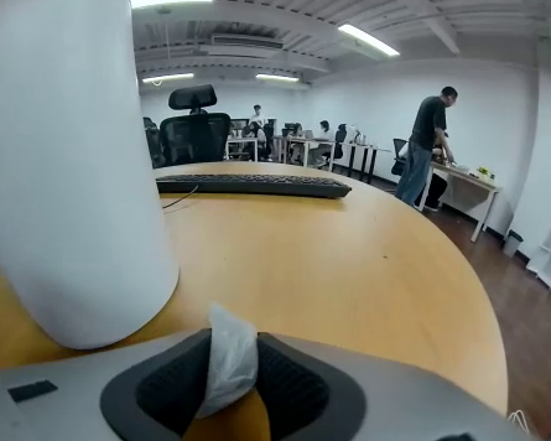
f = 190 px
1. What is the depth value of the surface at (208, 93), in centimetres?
111.3 cm
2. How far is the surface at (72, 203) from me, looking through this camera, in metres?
0.061 m
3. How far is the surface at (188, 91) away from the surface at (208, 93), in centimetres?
15.4 cm
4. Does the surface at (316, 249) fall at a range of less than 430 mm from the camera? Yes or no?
yes
